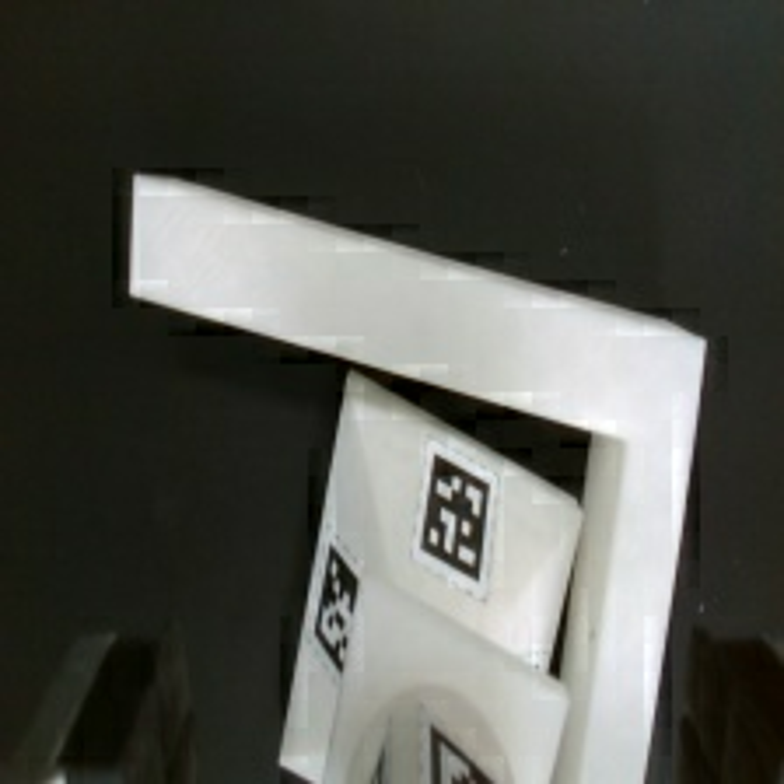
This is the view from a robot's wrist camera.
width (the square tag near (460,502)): 2.3 centimetres
